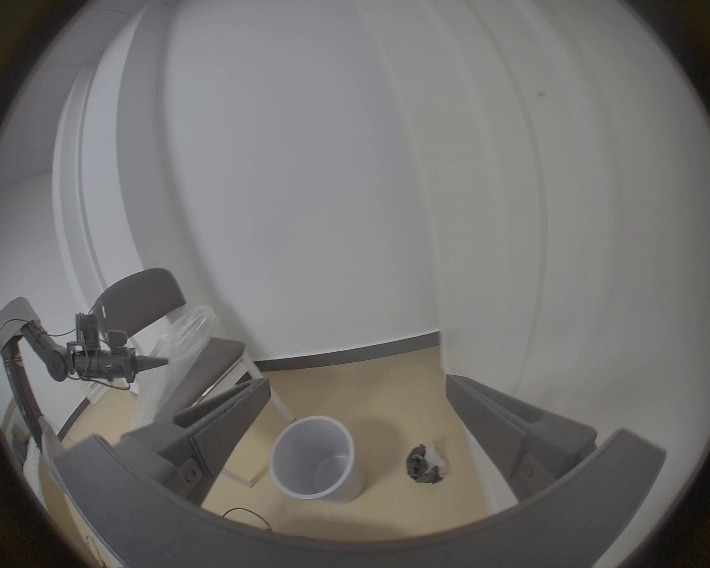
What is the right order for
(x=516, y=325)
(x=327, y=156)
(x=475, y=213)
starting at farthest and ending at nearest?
(x=327, y=156) > (x=475, y=213) > (x=516, y=325)

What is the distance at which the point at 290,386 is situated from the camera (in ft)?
3.013

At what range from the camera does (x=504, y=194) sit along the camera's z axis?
0.518 ft

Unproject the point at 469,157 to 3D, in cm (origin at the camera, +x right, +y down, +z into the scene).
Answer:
(15.1, -16.7, 19.6)

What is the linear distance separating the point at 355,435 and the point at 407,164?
3.336ft

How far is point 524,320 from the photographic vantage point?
17.2 cm

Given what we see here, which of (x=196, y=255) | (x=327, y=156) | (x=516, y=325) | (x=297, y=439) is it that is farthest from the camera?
(x=196, y=255)

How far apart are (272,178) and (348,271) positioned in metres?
0.488

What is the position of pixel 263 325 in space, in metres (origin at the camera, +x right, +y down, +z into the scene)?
(-0.472, 0.210, 0.928)

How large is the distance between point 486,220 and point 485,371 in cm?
27.1

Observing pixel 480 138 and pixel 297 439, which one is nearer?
pixel 480 138

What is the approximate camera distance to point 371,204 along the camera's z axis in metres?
0.680

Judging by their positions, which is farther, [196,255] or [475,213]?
[196,255]

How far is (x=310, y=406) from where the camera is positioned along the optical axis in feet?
2.534

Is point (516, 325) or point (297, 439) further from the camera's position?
point (297, 439)

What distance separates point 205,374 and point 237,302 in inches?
20.09

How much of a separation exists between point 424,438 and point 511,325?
56.9cm

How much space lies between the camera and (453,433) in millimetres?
497

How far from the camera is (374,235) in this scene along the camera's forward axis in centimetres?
72.3

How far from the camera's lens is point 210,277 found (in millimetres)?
841

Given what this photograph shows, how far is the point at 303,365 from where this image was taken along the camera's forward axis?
1.013m

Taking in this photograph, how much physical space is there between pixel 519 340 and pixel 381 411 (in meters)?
0.659

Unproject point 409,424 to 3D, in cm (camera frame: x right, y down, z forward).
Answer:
(20.6, 50.8, 58.5)
